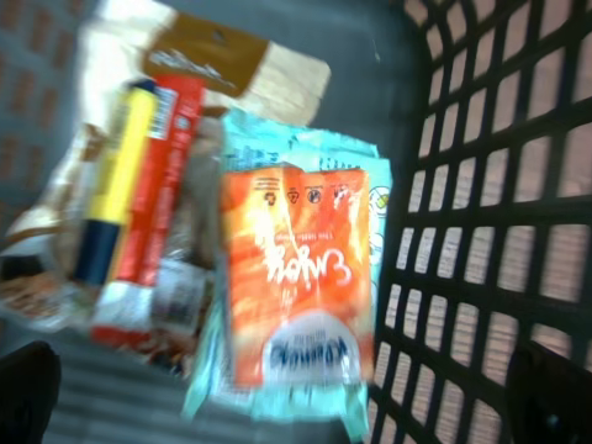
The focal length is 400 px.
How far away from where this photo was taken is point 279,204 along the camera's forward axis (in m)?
0.138

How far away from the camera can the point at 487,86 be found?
0.211 metres

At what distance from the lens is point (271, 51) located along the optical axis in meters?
0.268

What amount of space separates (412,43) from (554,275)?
19.3cm

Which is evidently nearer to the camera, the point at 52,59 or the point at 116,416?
the point at 52,59

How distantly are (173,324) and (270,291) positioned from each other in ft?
0.390

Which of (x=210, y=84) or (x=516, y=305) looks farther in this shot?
(x=210, y=84)

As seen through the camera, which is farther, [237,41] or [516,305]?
[237,41]

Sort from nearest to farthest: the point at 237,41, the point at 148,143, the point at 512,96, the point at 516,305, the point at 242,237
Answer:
the point at 242,237 < the point at 516,305 < the point at 512,96 < the point at 148,143 < the point at 237,41

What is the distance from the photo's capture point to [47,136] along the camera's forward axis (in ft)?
0.783

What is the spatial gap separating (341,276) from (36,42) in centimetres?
21.1

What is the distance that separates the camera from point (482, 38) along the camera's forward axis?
22.0 cm

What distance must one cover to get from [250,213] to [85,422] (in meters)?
0.215

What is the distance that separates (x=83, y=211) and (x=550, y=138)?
0.769 feet

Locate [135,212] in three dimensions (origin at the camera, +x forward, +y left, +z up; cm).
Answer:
(21.6, 8.9, 0.5)

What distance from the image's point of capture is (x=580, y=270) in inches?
5.40

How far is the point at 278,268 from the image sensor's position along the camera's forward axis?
0.137 metres

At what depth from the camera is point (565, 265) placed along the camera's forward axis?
0.470 ft

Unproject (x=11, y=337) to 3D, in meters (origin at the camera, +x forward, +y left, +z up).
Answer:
(0.240, 0.180, -0.073)

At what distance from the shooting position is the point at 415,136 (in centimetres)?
27.5

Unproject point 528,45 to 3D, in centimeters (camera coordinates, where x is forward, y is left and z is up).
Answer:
(18.7, -10.5, 8.0)

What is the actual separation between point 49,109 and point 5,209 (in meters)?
0.066

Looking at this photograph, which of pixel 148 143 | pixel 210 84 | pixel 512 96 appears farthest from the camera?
pixel 210 84
